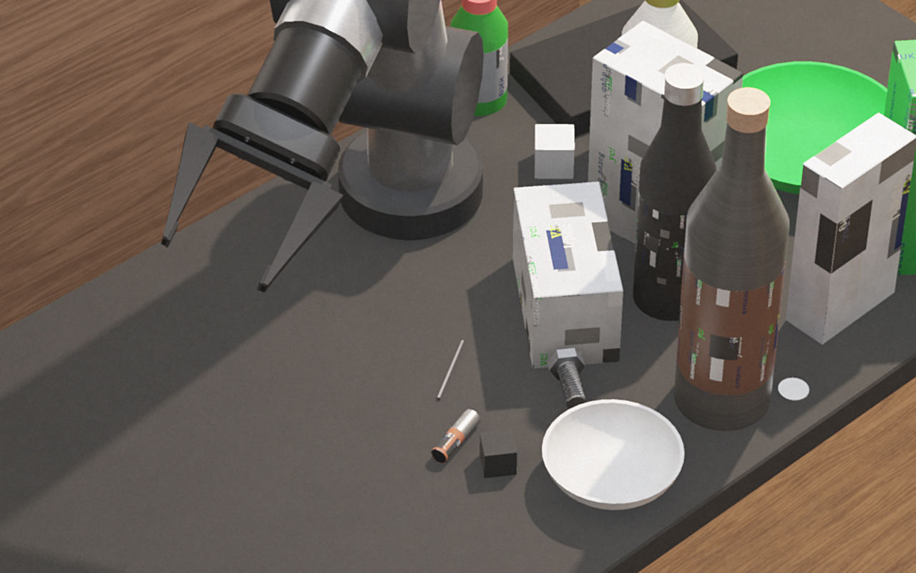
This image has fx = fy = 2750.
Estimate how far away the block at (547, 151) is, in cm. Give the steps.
True size ≈ 3.3 cm
Opposite edges: (534, 151), (573, 151)
Apparent size = 573 - 534 = 39 px
Distance = focal length × true size / apparent size = 2750 × 3.3 / 39 = 232.7 cm
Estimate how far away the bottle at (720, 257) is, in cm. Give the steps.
True size ≈ 7.5 cm
Opposite edges: (684, 255), (785, 263)
Apparent size = √((785 - 684)² + (263 - 255)²) = 101 px
Distance = focal length × true size / apparent size = 2750 × 7.5 / 101 = 204.2 cm
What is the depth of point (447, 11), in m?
2.79
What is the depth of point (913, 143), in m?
2.14
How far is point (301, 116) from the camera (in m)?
1.87
